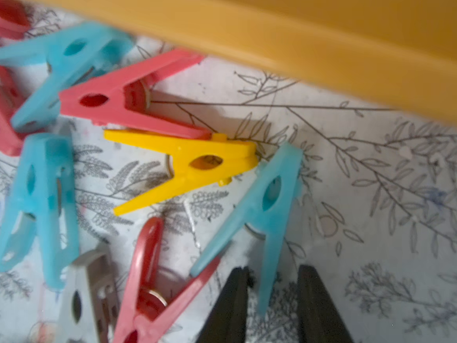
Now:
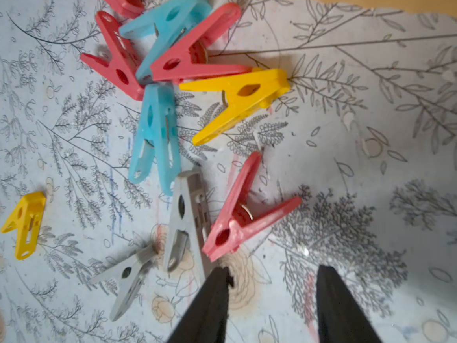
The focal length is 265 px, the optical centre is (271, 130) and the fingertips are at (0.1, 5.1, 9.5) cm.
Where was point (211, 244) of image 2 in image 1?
out of view
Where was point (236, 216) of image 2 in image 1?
[145, 307]
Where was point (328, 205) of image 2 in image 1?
[276, 293]
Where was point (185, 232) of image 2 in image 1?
[81, 341]
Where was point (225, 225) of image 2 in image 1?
[133, 325]
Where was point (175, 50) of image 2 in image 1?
[80, 94]
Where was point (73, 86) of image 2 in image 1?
out of view
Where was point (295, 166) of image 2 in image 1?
[237, 245]
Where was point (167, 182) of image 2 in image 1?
[55, 271]
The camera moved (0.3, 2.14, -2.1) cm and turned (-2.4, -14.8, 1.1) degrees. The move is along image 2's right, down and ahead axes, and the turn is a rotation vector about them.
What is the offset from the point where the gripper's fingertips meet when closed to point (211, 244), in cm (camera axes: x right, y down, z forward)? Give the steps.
Match in image 1: out of view, so can't triangulate
Estimated depth ~ 13.2 cm
Right of the camera ~ -3.0 cm
Down from the camera ~ 5.3 cm
From the fingertips = (right, down, depth) - fingertips = (-3.0, 5.3, 13.2) - (0.1, 5.1, 9.5) = (-3.1, 0.2, 3.7) cm
Between the fingers? no
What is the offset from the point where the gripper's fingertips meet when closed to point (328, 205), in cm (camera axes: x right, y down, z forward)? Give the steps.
Match in image 1: (276, 293)
Lens distortion: small
Without the rotation = (276, 293) rotated by (2.4, 14.8, -1.1) degrees = (349, 283)
Shift in y = 283 - 205 = 78 px
Pixels from centre = 283 - 130 = 153 px
Depth = (focal length * move down - pixels from centre * move ahead) / shift = (265 * 2.14 - 153 * (-2.1)) / 78 = (567.1 - (-321.3)) / 78 = 888.4 / 78 = 11.4 cm
Right of the camera ~ 2.5 cm
Down from the camera ~ 3.0 cm
From the fingertips = (right, down, depth) - fingertips = (2.5, 3.0, 11.4) - (0.1, 5.1, 9.5) = (2.4, -2.1, 1.9) cm
Between the fingers? no
